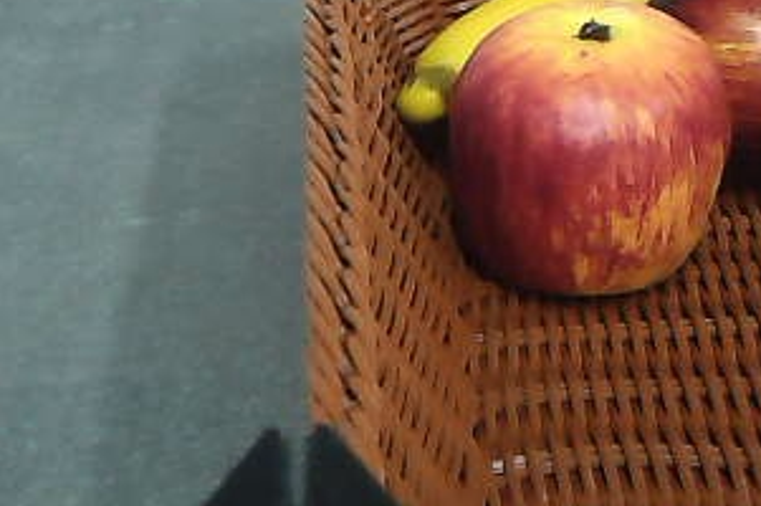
Operator: A person stands in front of the camera, facing it. Which of their hands, left or right, is nearer to the red-yellow apple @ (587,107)?
Robot: left
Operator: Is the red-yellow apple neither right of the centre nor in the exact middle of the photo?
Robot: no
